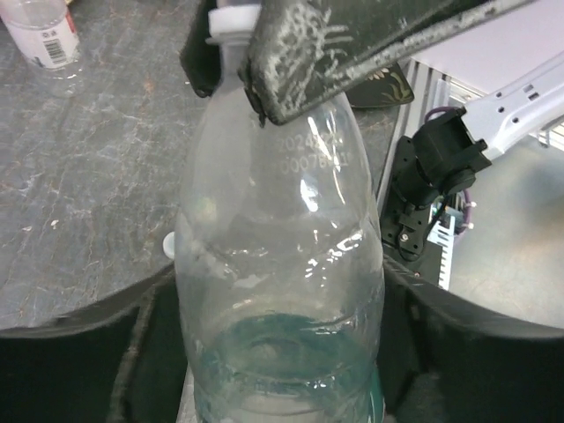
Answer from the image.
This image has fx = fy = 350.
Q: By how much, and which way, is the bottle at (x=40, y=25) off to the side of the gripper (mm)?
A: 256 mm left
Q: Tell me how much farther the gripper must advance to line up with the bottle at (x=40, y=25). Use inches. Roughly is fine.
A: 12 in
